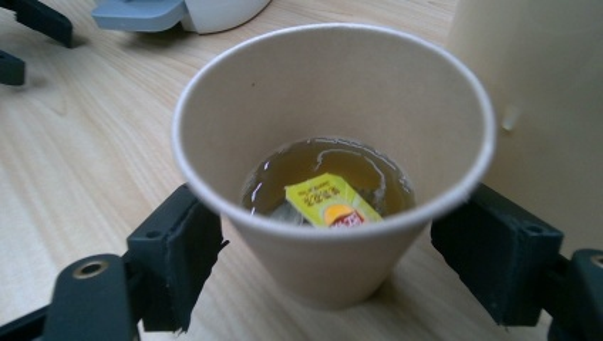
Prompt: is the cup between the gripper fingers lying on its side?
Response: no, it's standing upright.

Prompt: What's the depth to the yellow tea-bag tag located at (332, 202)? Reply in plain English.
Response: The yellow tea-bag tag located at (332, 202) sits 8.9 centimeters from the camera.

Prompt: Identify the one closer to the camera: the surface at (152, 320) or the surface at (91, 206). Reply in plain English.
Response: The surface at (152, 320) and the surface at (91, 206) differ in depth, and the closer of them is the surface at (152, 320).

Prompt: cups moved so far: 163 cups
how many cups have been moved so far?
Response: 163 cups have been moved so far.

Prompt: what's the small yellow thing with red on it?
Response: it's a tea bag tag.

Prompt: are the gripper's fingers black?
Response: yes, they're black

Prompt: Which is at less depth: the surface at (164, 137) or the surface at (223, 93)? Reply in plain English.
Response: The surface at (164, 137) and the surface at (223, 93) differ in depth, and the closer of them is the surface at (223, 93).

